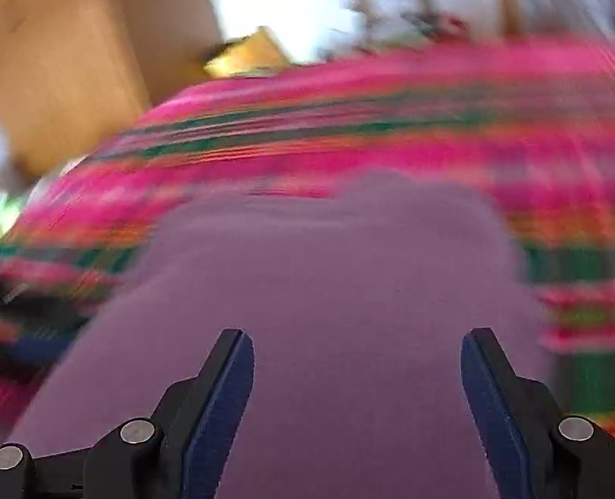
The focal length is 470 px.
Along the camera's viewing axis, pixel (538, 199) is 0.28 m out.
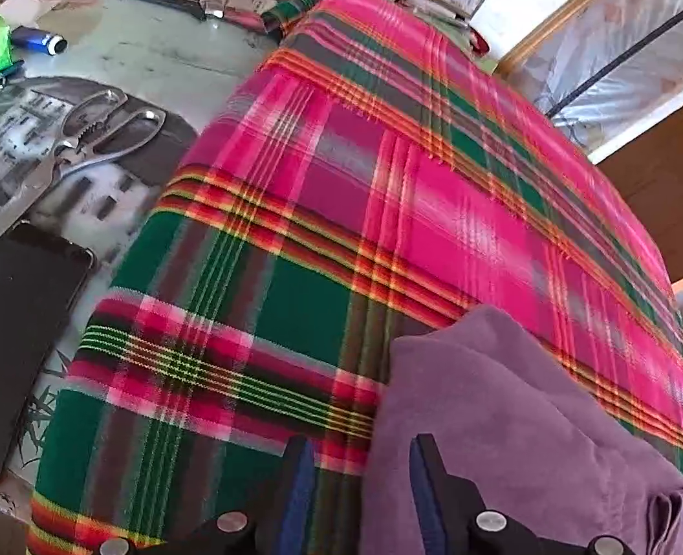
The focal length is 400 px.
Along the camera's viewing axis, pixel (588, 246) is 0.35 m out.
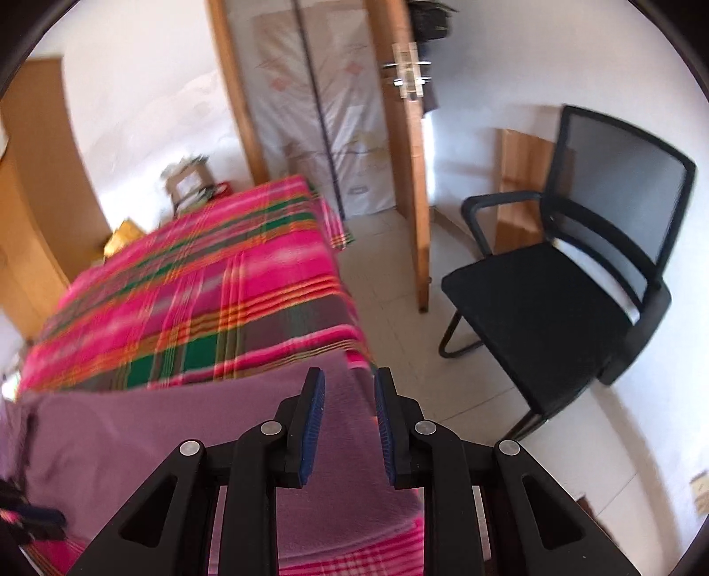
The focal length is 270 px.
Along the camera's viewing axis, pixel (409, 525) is 0.09 m out.
